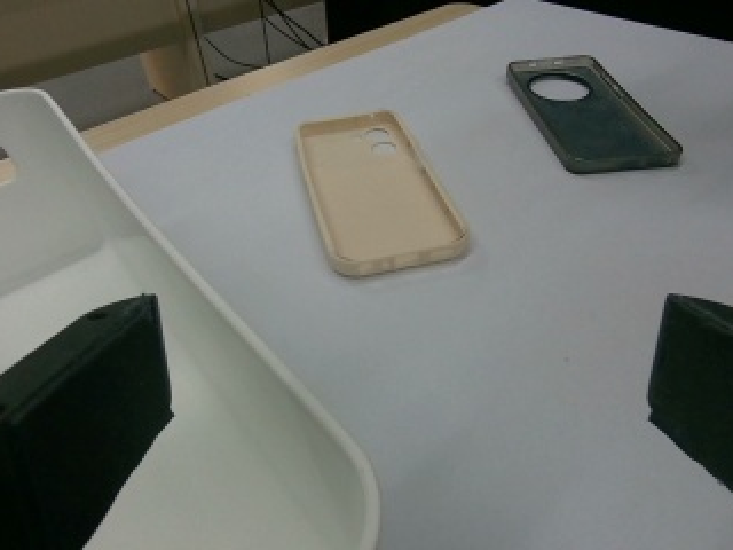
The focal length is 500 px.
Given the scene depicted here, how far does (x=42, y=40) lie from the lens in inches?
54.77

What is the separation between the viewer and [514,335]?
23.9 cm

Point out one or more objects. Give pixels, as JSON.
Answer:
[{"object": "bin", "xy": [227, 379]}]

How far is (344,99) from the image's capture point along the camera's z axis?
1.437ft

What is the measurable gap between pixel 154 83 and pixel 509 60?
199.3 cm

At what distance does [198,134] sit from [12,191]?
0.169 m

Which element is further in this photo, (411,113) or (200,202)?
(411,113)

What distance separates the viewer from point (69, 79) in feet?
7.343

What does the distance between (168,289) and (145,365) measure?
0.113 meters

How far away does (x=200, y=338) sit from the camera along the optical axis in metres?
0.183

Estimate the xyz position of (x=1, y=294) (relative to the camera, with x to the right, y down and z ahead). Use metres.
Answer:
(-0.201, 0.011, 0.272)

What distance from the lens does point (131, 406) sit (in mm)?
76

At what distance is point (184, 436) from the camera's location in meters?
0.207

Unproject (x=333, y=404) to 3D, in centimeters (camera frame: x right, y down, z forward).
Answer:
(-1.4, 5.6, 21.4)

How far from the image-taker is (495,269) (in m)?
0.274

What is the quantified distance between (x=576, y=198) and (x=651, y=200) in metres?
0.047

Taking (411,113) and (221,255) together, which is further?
(411,113)

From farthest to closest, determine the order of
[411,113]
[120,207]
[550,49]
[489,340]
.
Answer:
[550,49]
[411,113]
[489,340]
[120,207]
